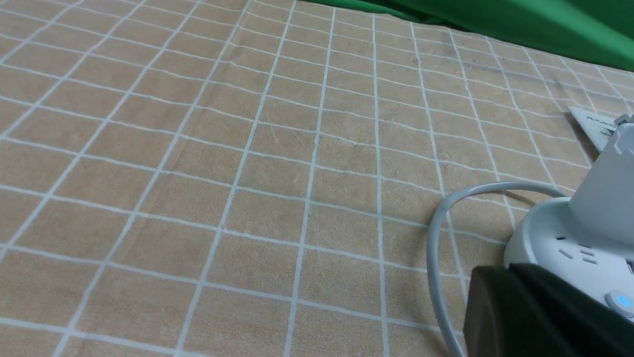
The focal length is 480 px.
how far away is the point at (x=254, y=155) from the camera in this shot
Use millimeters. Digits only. 350
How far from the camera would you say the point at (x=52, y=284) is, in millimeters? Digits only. 243
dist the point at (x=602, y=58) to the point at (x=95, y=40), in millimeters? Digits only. 578
